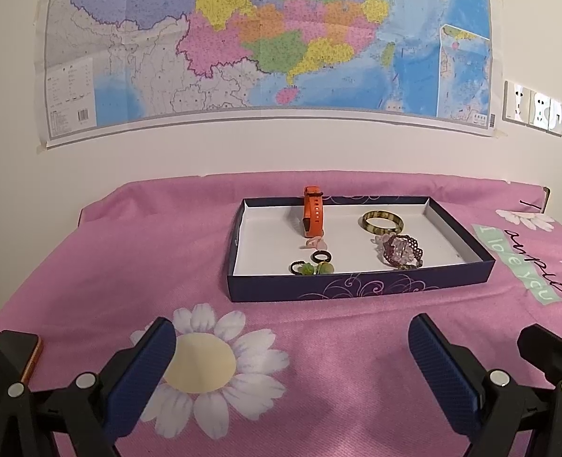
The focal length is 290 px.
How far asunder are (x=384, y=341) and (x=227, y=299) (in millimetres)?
154

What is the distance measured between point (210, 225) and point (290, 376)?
0.878 feet

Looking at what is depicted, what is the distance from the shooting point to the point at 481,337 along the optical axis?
0.688ft

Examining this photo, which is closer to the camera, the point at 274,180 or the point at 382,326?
the point at 382,326

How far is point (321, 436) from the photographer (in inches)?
5.95

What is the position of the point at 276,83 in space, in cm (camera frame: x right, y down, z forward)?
(-1.0, -23.7, 43.2)

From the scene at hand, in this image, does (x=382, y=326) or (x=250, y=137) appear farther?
(x=250, y=137)

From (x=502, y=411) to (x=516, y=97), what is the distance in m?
0.67

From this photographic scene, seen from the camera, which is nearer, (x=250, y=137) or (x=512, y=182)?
(x=250, y=137)

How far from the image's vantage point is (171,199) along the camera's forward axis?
19.06 inches

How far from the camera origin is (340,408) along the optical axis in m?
0.17

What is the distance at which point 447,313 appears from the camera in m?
0.24

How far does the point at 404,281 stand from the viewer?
26.8cm

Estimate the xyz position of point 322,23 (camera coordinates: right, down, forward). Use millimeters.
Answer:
(64, -334, 384)

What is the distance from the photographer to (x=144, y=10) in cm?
35.4

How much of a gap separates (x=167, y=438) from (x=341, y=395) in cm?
12.5

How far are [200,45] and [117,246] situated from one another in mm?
341

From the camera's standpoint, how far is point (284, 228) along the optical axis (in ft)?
1.31

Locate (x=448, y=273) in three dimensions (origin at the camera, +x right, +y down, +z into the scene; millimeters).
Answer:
(175, 47, 266)

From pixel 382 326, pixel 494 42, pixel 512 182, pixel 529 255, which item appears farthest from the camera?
pixel 512 182

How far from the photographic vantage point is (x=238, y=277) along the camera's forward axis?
0.26 meters

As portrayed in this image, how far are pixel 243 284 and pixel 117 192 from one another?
366 millimetres

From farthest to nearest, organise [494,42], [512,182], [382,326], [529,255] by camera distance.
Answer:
[512,182], [494,42], [529,255], [382,326]
